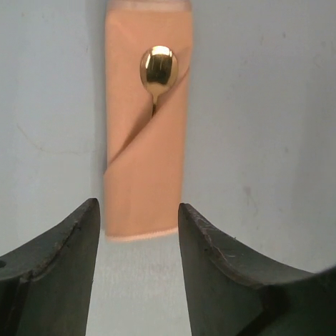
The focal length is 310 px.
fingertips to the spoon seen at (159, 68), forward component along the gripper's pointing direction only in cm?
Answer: 20.6
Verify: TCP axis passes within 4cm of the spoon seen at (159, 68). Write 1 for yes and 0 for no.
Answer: 0
